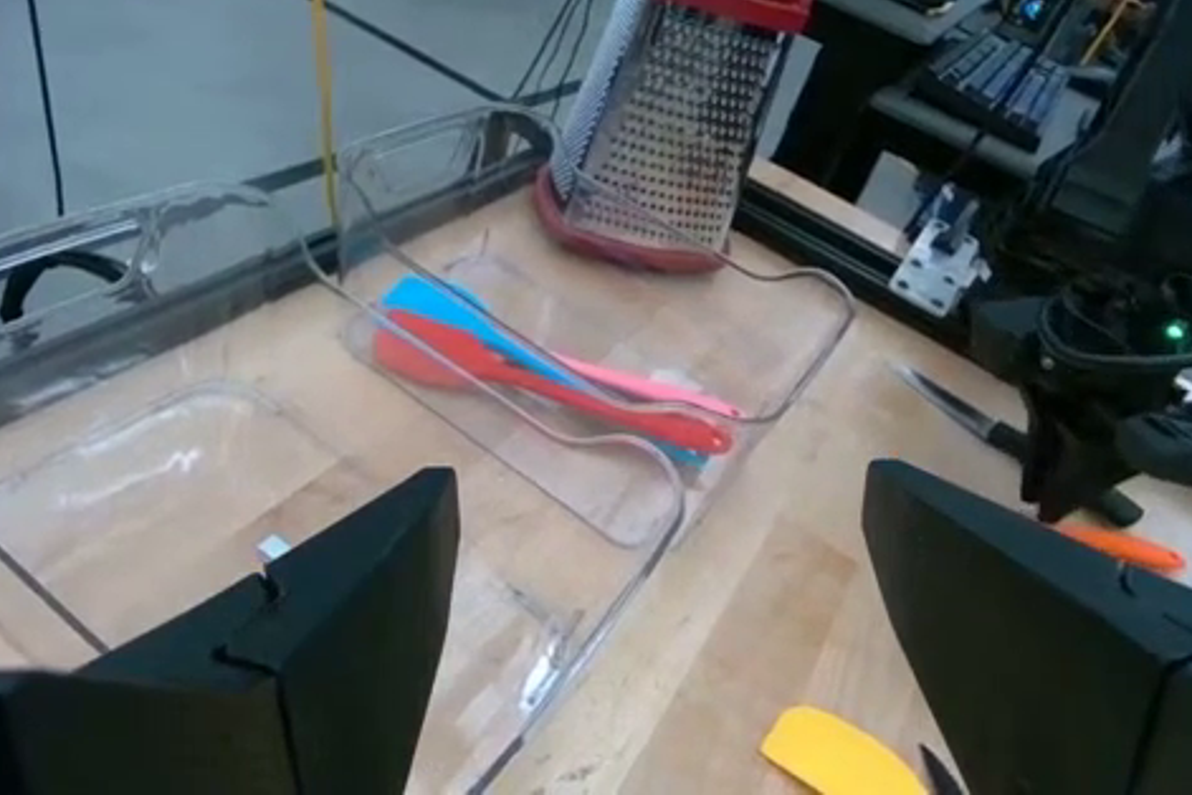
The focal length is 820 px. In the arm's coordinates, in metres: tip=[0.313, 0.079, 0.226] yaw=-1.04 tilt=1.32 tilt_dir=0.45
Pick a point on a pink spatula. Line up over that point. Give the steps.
Pink spatula: pixel (656, 391)
Going straight down, the gripper lands: below the picture
Error right in the picture ≈ 0.102 m
Error up in the picture ≈ 0.312 m
Picture right, in the arm's axes = (cos(yaw), sin(yaw)) = (cos(-1.04), sin(-1.04)) = (0.506, -0.862)
Picture up, in the arm's axes = (-sin(yaw), cos(yaw)) = (0.862, 0.506)
Move = error right × picture right + error up × picture up = 0.102 × (0.506, -0.862) + 0.312 × (0.862, 0.506) = (0.321, 0.070) m
New position = tip + move = (0.313, 0.079) + (0.321, 0.070) = (0.634, 0.149) m
Distance to move = √(0.321² + 0.070²) = 0.329 m
Lined up already (within 0.02 m)? 0.329 ≥ 0.02, so no
